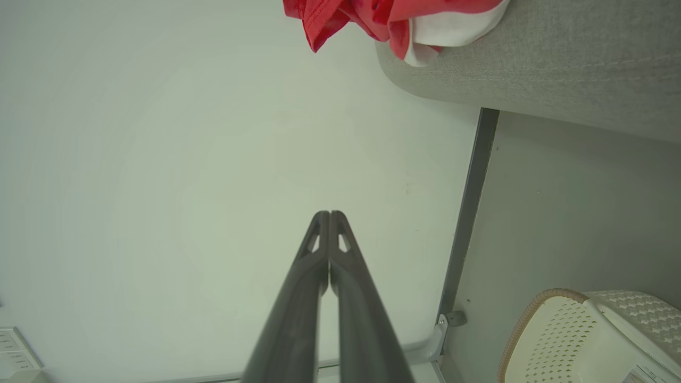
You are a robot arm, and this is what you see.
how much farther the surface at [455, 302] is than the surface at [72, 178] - 35 centimetres
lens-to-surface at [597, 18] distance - 11 centimetres
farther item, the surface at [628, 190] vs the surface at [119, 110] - The surface at [119, 110]
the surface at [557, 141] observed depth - 48 centimetres
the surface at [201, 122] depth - 53 centimetres
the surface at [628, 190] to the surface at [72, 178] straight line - 101 centimetres
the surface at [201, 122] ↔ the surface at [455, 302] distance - 90 centimetres
